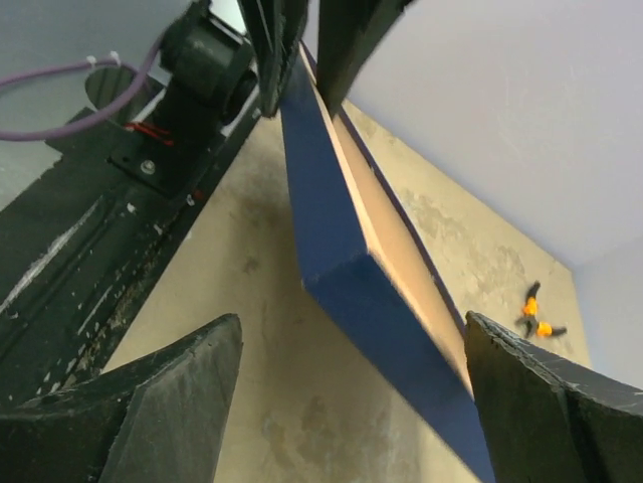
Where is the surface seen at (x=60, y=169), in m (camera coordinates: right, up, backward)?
(-0.233, 0.064, -0.411)

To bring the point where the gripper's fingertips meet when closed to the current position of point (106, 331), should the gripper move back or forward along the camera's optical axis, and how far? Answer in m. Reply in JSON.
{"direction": "forward", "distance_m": 0.216}

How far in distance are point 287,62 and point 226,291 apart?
274 millimetres

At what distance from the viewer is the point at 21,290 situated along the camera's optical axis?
34.7 cm

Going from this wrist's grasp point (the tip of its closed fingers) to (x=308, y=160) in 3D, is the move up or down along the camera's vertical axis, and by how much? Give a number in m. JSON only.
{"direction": "up", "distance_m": 0.057}

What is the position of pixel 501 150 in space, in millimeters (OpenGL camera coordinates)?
(322, 162, -753)

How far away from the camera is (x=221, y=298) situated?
0.428 m

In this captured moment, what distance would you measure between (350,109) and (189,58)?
37.9 centimetres

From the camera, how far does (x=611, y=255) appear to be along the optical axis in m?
0.836

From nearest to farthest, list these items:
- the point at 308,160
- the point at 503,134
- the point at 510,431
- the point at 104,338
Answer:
the point at 510,431
the point at 308,160
the point at 104,338
the point at 503,134

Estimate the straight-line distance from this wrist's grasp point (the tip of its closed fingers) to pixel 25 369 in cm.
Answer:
28.8

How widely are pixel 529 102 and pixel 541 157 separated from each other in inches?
4.41

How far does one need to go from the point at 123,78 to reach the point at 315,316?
0.339 meters

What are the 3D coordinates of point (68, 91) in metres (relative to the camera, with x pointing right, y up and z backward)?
(-0.252, 0.150, -0.458)

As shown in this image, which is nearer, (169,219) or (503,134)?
(169,219)

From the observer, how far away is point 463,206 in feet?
2.546

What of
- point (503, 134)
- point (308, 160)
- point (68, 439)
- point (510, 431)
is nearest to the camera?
point (68, 439)

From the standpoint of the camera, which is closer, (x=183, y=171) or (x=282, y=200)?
(x=183, y=171)

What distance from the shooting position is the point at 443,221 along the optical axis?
712 millimetres

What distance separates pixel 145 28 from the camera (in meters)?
0.558

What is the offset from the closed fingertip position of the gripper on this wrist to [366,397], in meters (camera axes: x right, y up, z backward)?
(0.037, -0.137, -0.308)

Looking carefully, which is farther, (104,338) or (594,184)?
(594,184)

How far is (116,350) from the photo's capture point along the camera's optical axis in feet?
1.172

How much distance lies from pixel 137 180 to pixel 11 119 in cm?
11.2

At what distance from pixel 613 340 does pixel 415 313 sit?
81.2cm

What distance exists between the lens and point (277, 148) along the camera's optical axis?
58.6 centimetres

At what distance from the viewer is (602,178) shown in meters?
0.742
